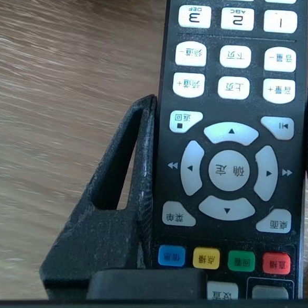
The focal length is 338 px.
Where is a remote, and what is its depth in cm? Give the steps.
Pixel: (235, 56)
Endpoints: (156, 112), (305, 116)
Size in the image = sqrt((305 - 156)^2 + (116 - 112)^2) = 149 px
True size: about 4.2 cm
Depth = focal length * true size / size in the image = 338 * 4.2 / 149 = 9.5 cm
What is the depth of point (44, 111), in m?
0.161
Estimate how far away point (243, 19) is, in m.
0.098
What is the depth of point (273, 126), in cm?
9.5
